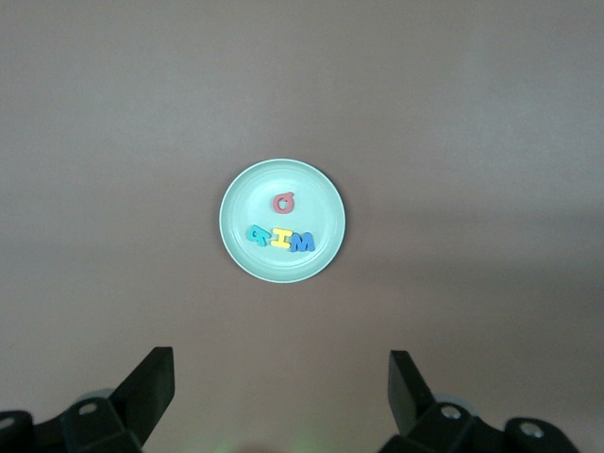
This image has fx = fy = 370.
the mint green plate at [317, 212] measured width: 19.9 centimeters
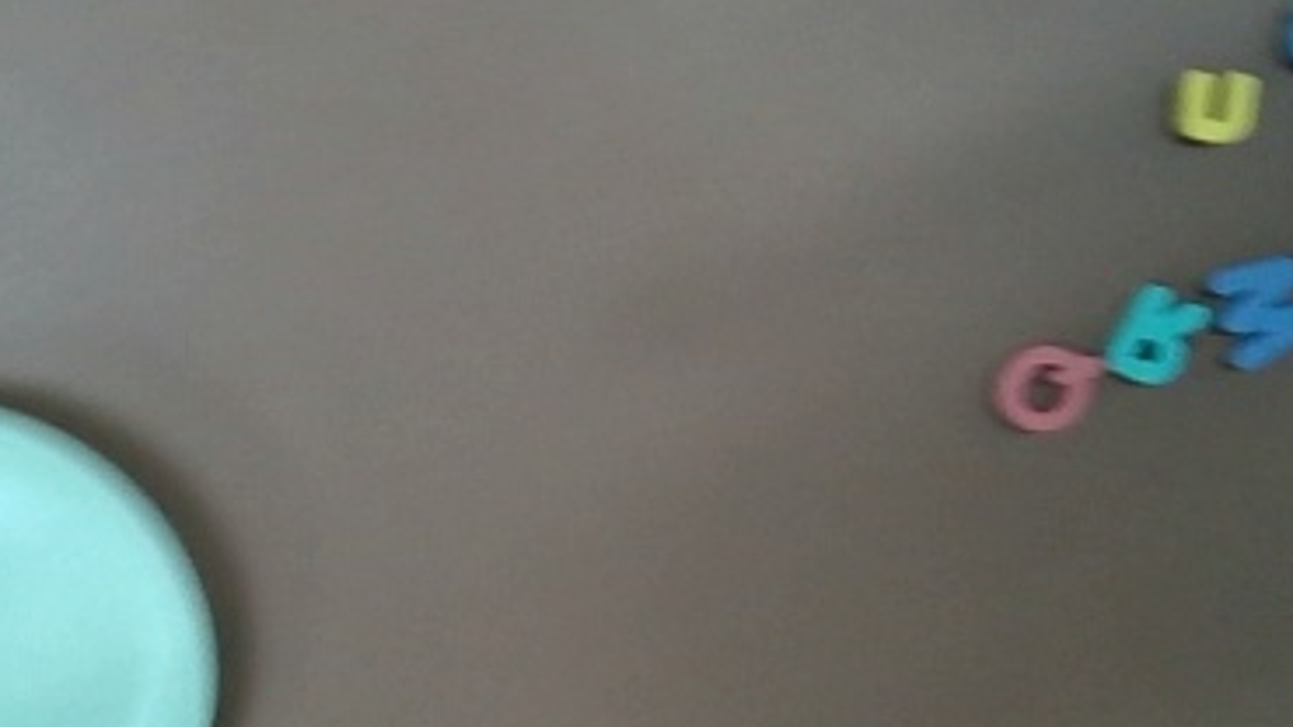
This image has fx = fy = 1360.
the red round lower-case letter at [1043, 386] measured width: 3.8 centimeters
